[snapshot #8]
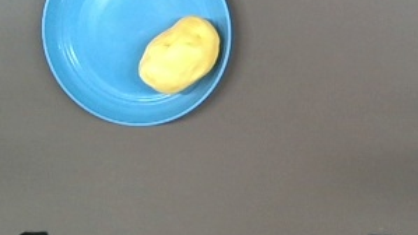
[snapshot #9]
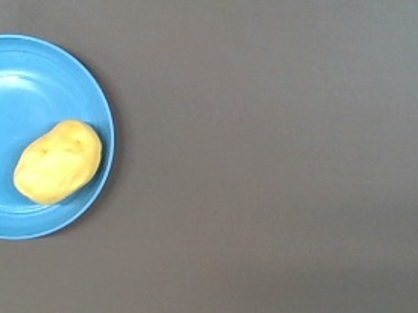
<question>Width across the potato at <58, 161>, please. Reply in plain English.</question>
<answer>I'd put it at 2.4 inches.</answer>
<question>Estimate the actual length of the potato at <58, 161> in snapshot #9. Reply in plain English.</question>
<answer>Best guess, 3.5 inches.</answer>
